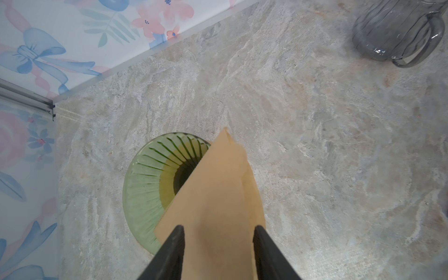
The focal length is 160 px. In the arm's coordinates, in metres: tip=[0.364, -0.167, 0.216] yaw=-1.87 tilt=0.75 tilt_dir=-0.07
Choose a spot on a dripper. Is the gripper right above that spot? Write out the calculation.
Dripper: at (143, 184)
Where the gripper would land: (242, 203)
Offset right in the image ≈ -0.083 m
Offset up in the image ≈ 0.029 m
Image right, in the arm's axes = (cos(yaw), sin(yaw)) = (cos(-1.87), sin(-1.87)) = (-0.295, -0.956)
Image up, in the arm's axes = (-sin(yaw), cos(yaw)) = (0.956, -0.295)
Move = offset right * image right + offset up * image up = -0.083 * (-0.295, -0.956) + 0.029 * (0.956, -0.295) = (0.052, 0.071) m
Target = tip + move = (0.364, -0.167) + (0.052, 0.071) = (0.416, -0.096) m
Length of the move = sqrt(0.052^2 + 0.071^2) = 0.088 m
Lined up (within 0.02 m)? 0.088 >= 0.02, so no
